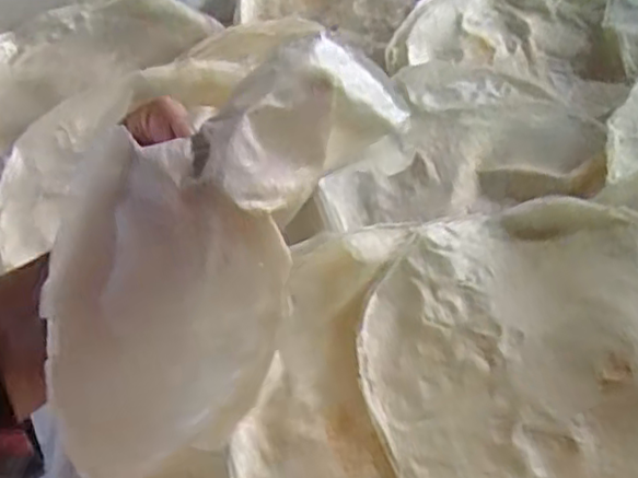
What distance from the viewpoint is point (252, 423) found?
1.817ft

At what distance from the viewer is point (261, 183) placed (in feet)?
1.098

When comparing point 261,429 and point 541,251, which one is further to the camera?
point 541,251

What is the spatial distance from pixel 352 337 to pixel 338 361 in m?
0.024

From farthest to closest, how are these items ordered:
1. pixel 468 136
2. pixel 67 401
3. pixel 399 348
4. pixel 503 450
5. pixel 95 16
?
pixel 95 16 > pixel 468 136 > pixel 399 348 > pixel 503 450 > pixel 67 401

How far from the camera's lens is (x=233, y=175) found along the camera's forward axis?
0.333 meters

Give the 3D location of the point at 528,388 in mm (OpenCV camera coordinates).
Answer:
(169, 122, 568)

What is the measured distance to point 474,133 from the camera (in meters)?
0.761

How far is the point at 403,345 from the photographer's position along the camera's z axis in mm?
591

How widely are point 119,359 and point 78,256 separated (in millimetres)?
49

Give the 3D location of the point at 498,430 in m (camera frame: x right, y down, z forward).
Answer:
(0.139, 0.149, 0.545)

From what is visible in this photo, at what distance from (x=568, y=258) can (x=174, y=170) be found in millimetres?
448

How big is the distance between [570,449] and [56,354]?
1.290ft

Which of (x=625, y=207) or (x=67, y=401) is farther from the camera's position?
(x=625, y=207)

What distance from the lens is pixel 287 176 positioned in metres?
0.348

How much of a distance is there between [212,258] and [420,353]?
1.007ft

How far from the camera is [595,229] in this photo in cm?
66.9

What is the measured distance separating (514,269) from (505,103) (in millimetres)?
231

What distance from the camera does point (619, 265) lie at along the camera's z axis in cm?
64.1

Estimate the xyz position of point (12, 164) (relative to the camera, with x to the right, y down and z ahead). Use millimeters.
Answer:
(-299, -72, 732)

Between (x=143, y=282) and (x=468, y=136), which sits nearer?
(x=143, y=282)

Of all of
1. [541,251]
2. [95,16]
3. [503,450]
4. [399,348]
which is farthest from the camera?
[95,16]

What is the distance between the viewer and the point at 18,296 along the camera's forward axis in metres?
0.351
